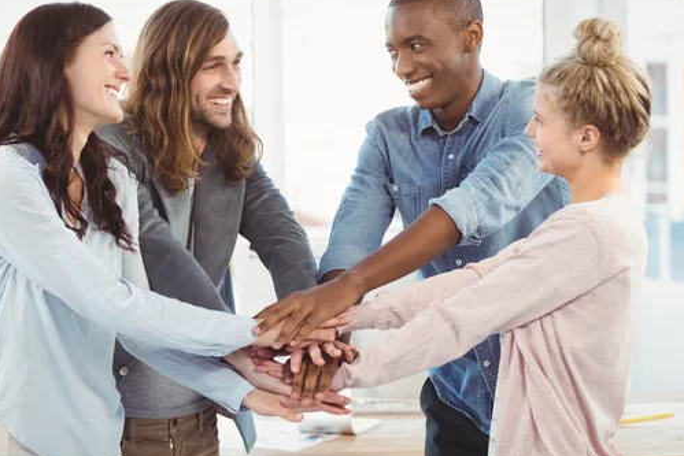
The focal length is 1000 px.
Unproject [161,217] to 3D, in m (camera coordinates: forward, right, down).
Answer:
(2.12, -0.38, -0.02)

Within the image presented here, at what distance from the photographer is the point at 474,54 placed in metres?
2.21

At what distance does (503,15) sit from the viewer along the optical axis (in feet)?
14.9

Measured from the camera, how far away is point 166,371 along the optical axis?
200cm

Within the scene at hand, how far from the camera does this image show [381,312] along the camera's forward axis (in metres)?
2.05

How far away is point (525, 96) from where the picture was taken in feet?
7.17

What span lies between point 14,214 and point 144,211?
0.44 metres

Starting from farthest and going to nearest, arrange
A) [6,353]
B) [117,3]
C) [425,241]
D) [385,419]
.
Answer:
[117,3]
[385,419]
[425,241]
[6,353]

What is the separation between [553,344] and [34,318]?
2.84ft

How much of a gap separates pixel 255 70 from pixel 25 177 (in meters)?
2.72

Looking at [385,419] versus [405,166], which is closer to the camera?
[405,166]

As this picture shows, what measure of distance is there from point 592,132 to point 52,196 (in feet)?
3.11

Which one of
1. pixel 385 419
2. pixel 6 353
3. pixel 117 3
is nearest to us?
pixel 6 353

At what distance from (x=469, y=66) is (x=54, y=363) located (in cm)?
109

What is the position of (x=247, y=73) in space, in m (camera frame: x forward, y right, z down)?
(4.35, -0.41, -0.67)

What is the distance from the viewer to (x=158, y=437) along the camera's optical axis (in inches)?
81.8

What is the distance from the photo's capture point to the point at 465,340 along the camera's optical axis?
69.2 inches

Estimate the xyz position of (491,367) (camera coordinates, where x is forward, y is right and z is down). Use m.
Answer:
(2.07, 0.31, 0.29)

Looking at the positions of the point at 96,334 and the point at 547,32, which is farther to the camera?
the point at 547,32

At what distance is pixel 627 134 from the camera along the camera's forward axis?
1.78 meters

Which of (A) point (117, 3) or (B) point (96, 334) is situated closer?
(B) point (96, 334)

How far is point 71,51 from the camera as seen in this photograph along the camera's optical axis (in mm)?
1784

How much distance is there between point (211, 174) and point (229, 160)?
0.17 ft
